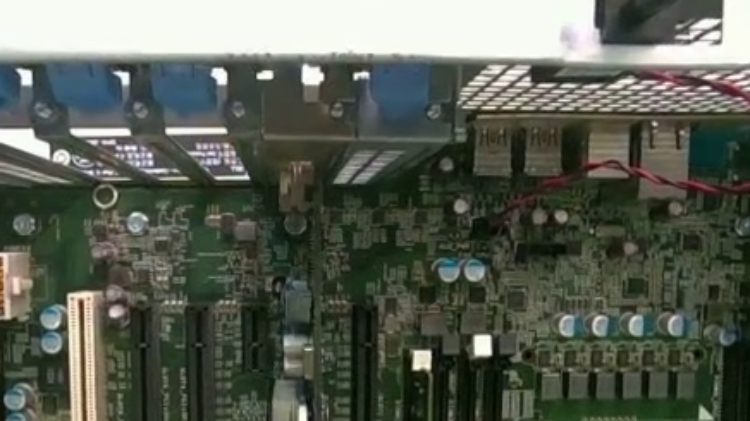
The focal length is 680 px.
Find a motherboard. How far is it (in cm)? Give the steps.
Position in the image: (508, 365)
Edges: (8, 396), (727, 386)
Span in the image = √((727 - 8)² + (396 - 386)²) = 719 px
Real span ≈ 27.3 cm
Depth = focal length · real span / span in the image = 680 · 27.3 / 719 = 25.8 cm
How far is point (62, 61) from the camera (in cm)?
10.3
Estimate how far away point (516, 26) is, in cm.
10.1
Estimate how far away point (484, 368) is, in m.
0.25
